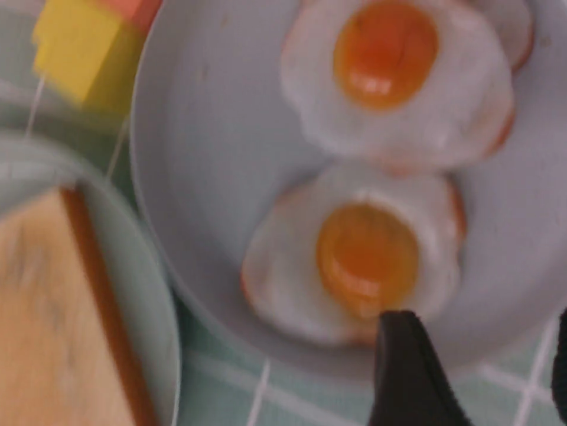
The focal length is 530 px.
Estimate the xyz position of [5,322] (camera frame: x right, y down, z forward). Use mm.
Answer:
(-126, 50, 241)

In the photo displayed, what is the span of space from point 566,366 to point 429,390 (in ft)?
0.124

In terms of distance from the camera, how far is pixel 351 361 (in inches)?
8.68

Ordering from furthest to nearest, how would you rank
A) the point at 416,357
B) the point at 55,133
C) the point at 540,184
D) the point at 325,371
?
the point at 55,133, the point at 325,371, the point at 540,184, the point at 416,357

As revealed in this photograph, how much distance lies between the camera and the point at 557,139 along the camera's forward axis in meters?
0.202

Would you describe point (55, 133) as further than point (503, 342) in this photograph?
Yes

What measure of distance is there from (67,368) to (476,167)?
191 millimetres

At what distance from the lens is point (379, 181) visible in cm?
21.4

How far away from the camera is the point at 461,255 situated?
0.209 meters

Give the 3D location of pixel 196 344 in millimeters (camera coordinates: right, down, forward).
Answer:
(-39, 59, 240)

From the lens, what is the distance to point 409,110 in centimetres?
21.5

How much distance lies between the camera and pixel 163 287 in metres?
0.225

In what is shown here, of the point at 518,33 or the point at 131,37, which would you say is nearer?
the point at 518,33

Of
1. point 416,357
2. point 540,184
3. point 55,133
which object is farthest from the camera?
point 55,133

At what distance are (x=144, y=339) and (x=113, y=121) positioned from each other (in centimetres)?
10.3

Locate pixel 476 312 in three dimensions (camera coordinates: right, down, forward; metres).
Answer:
(0.075, 0.038, 0.209)

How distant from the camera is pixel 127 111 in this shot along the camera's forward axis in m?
0.251

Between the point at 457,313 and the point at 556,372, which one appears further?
the point at 457,313

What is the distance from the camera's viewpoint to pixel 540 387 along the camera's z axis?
20.4cm

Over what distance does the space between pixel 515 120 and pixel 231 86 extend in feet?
0.383

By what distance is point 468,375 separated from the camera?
0.690ft

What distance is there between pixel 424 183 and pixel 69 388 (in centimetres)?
17.4

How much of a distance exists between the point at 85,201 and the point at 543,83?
198 mm
